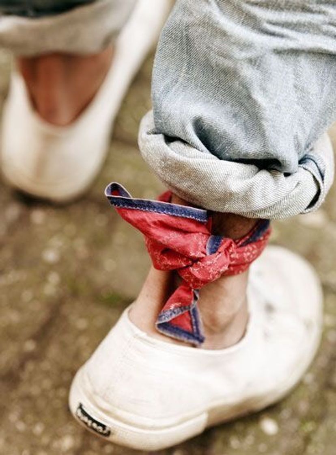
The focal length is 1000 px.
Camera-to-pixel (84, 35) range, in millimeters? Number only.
860

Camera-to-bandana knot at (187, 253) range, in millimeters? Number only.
652

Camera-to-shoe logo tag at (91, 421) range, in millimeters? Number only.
709

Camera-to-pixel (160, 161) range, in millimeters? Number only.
632

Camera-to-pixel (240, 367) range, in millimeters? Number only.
762

